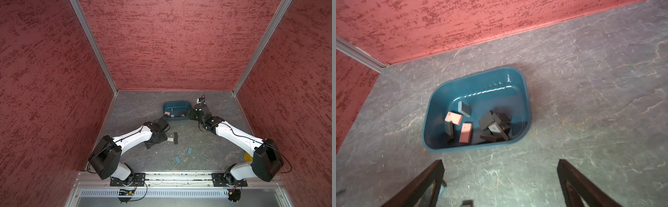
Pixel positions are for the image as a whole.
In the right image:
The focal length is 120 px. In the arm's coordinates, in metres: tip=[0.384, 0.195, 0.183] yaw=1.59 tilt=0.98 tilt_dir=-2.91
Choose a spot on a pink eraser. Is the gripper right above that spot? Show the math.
Pink eraser: at (466, 132)
Spot straight below the gripper: (525, 167)
Gap right in the picture ≈ -0.139 m
Gap up in the picture ≈ 0.072 m
Picture right, in the arm's axes = (cos(yaw), sin(yaw)) = (cos(1.59), sin(1.59)) = (-0.019, 1.000)
Picture up, in the arm's axes = (-sin(yaw), cos(yaw)) = (-1.000, -0.019)
Move = gap right × picture right + gap up × picture up = -0.139 × (-0.019, 1.000) + 0.072 × (-1.000, -0.019) = (-0.069, -0.140) m
New position = tip + move = (0.384, 0.195) + (-0.069, -0.140) = (0.315, 0.055) m
Distance to move = √((-0.069)² + (-0.140)²) = 0.156 m
Lined up (within 0.02 m)? 0.156 ≥ 0.02, so no
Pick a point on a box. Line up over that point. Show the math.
Box: at (482, 82)
Spot straight below the gripper: (525, 167)
Gap right in the picture ≈ -0.088 m
Gap up in the picture ≈ 0.187 m
Picture right, in the arm's axes = (cos(yaw), sin(yaw)) = (cos(1.59), sin(1.59)) = (-0.019, 1.000)
Picture up, in the arm's axes = (-sin(yaw), cos(yaw)) = (-1.000, -0.019)
Move = gap right × picture right + gap up × picture up = -0.088 × (-0.019, 1.000) + 0.187 × (-1.000, -0.019) = (-0.185, -0.092) m
New position = tip + move = (0.384, 0.195) + (-0.185, -0.092) = (0.199, 0.103) m
Distance to move = √((-0.185)² + (-0.092)²) = 0.207 m
Lined up before the move (within 0.02 m)? 0.207 ≥ 0.02, so no
